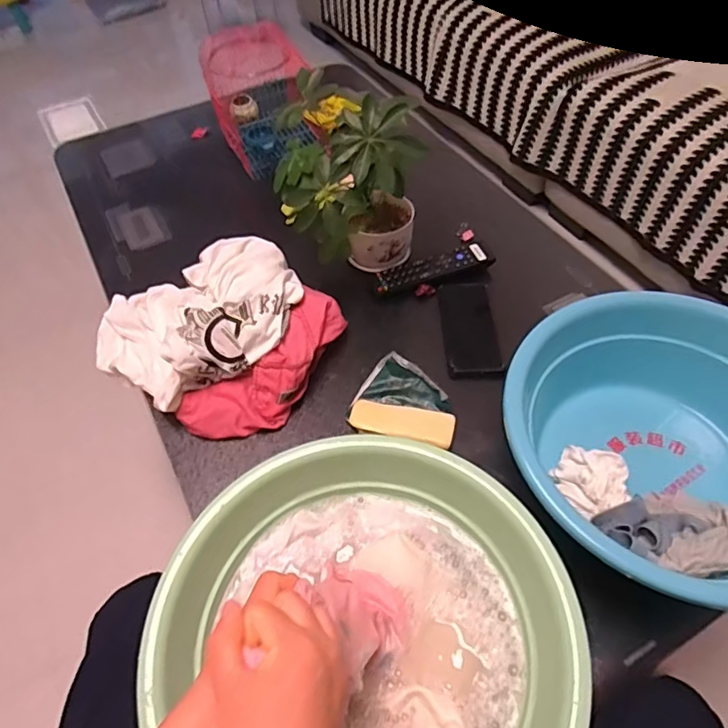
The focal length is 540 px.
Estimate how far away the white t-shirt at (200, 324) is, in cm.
75.2
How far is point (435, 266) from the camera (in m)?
0.836
